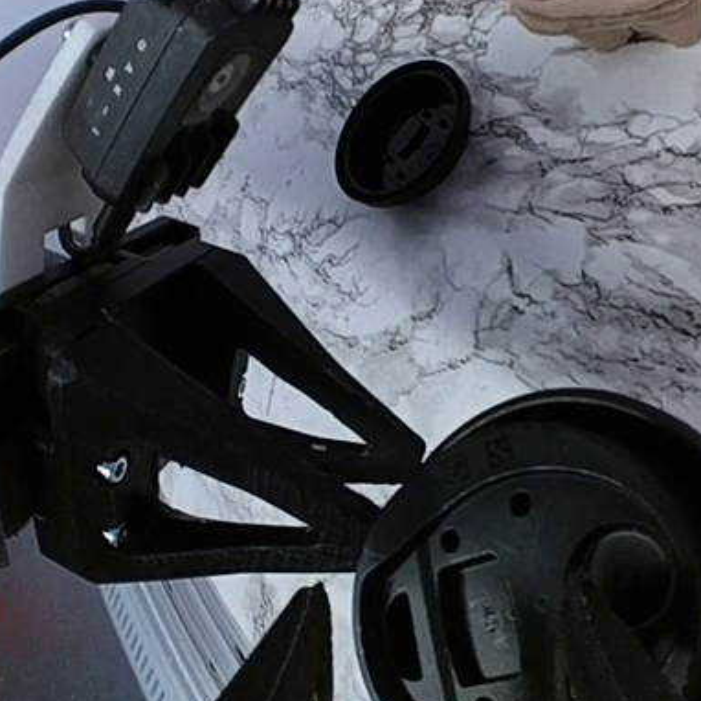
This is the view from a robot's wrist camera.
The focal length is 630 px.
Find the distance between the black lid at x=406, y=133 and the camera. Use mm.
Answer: 355 millimetres
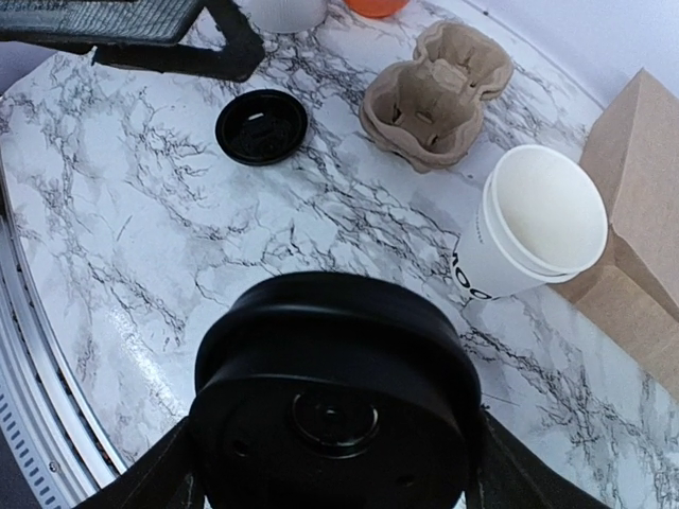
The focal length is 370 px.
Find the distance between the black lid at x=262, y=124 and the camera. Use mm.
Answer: 356 millimetres
